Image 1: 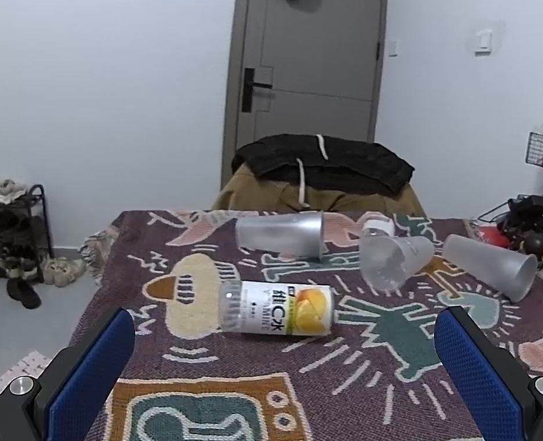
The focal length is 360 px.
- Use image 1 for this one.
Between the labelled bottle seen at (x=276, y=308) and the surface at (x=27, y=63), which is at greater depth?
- The surface at (x=27, y=63).
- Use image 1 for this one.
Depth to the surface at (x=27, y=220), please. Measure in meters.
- 1.60 metres.
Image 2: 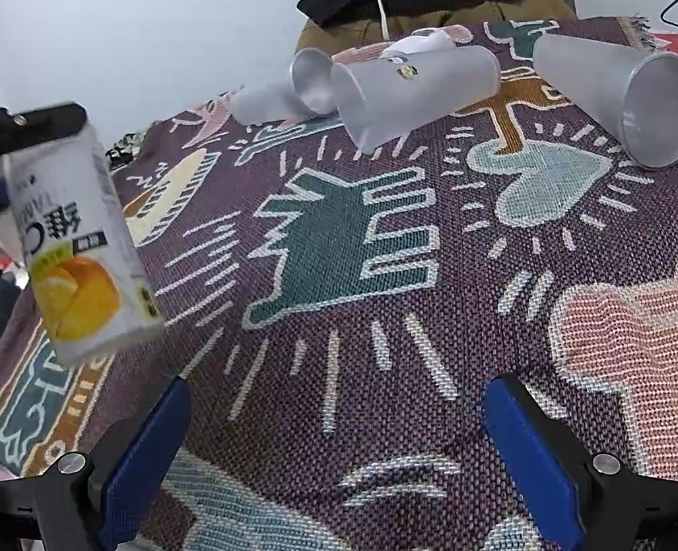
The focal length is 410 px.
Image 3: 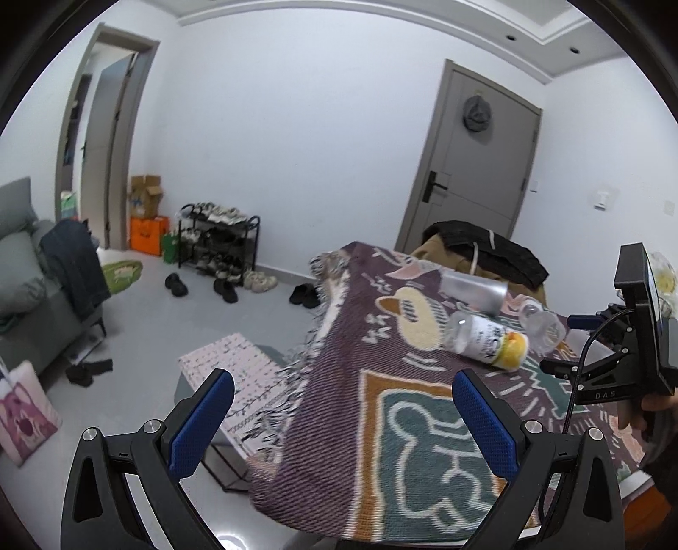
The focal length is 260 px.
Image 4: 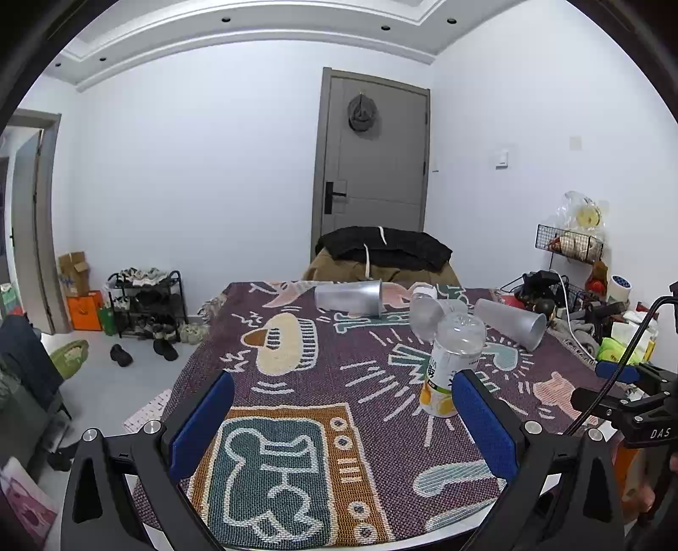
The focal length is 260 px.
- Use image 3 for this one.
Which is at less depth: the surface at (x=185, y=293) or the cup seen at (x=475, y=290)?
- The cup seen at (x=475, y=290).
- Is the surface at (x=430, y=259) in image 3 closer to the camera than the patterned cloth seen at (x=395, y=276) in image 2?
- Nope.
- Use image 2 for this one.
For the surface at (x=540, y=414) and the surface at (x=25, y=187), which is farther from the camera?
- The surface at (x=25, y=187).
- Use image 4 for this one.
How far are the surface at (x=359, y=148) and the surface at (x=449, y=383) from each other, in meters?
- 1.85 metres.
